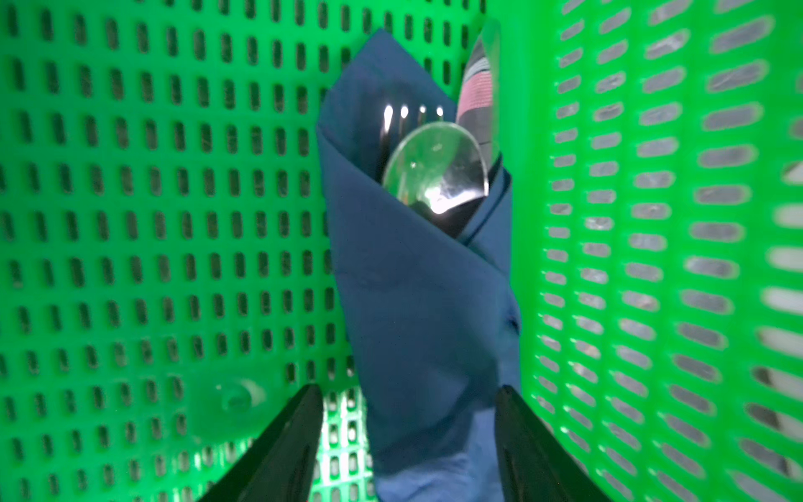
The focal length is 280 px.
Q: For alignment with the green basket @ (651, 218), is a rightward move of the end effector required? Return a boolean.
A: True
